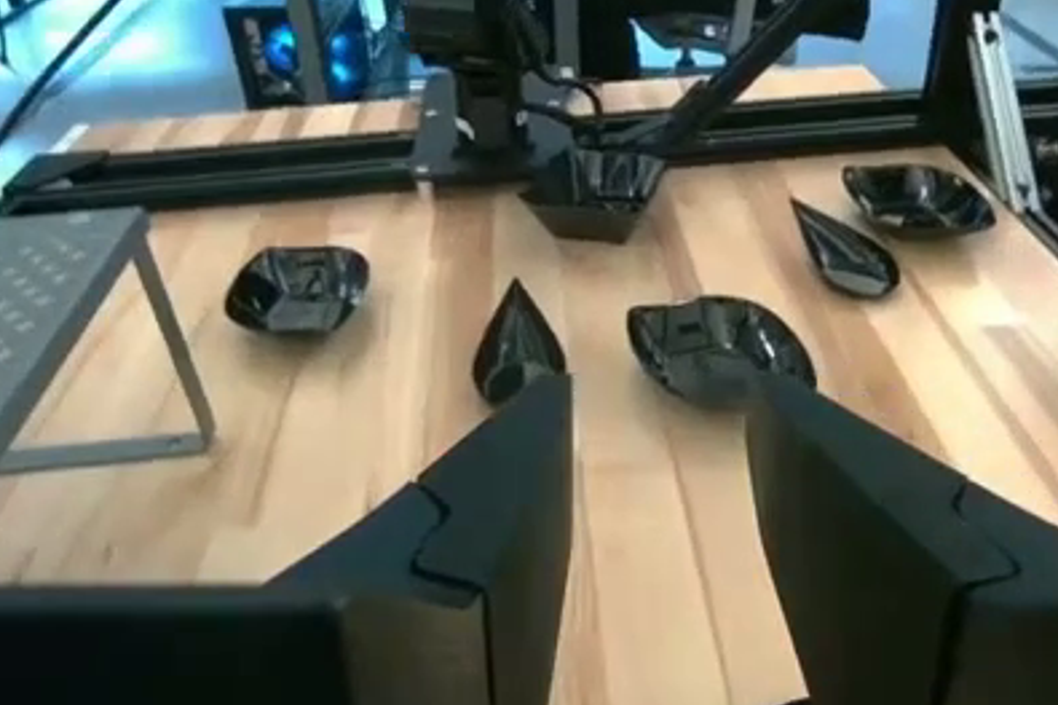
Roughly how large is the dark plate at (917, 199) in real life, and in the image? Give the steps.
Actual span ~ 8.6 cm
Edge pixels: (855, 201), (987, 201)
Apparent span = 987 - 855 = 132 px
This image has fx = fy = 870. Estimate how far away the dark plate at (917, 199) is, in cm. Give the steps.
Distance = focal length * actual span / apparent span = 870 * 8.6 / 132 = 56.7 cm
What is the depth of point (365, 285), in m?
0.535
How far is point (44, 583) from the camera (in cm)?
39.4
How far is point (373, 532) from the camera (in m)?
0.066
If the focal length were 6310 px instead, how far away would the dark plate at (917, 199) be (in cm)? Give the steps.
Distance = focal length * actual span / apparent span = 6310 * 8.6 / 132 = 411.1 cm
